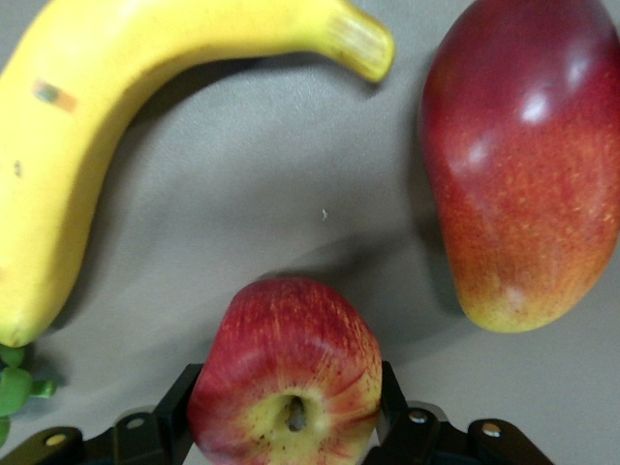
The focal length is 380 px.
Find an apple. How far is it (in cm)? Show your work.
Location: (287, 391)
Opposite edges: (201, 371), (381, 371)
Size in pixels = 381 - 201 = 180 px
Physical size ≈ 5.9 cm
Distance from the camera = focal length * physical size / size in pixels = 380 * 5.9 / 180 = 12.5 cm
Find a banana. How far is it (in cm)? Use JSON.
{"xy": [89, 60], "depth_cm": 11.2}
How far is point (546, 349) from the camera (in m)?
0.186
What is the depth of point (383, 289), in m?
0.174
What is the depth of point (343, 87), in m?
0.151
